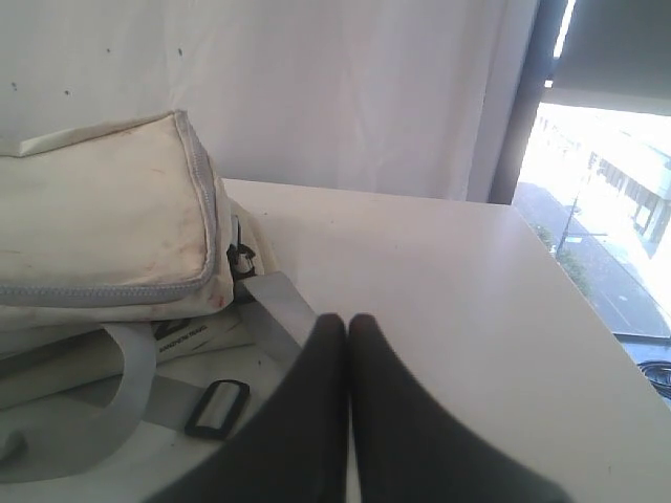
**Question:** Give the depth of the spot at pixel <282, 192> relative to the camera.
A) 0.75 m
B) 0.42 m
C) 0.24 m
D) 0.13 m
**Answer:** A) 0.75 m

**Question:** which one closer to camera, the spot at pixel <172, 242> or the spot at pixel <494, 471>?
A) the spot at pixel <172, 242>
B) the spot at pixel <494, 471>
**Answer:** B) the spot at pixel <494, 471>

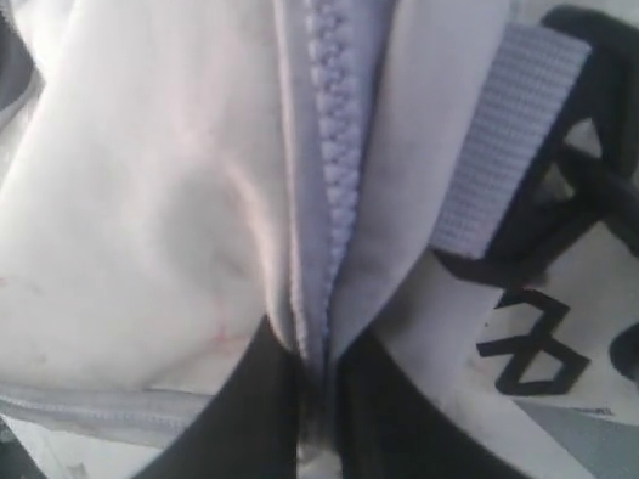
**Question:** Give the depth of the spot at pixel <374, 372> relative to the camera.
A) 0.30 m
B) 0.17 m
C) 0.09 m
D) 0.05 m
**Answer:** C) 0.09 m

